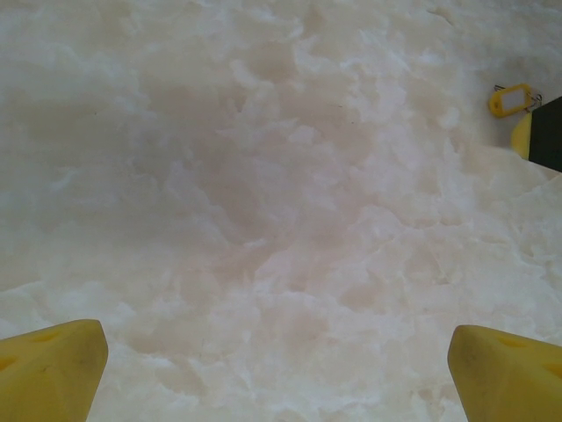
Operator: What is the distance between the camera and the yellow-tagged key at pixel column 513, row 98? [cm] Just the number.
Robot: 30.1
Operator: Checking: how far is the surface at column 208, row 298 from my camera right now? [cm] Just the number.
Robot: 20.4
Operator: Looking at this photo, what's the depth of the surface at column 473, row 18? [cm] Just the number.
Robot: 32.2
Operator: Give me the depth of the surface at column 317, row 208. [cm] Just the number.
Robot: 23.5
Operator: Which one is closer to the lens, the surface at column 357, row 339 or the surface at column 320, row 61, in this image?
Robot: surface at column 357, row 339
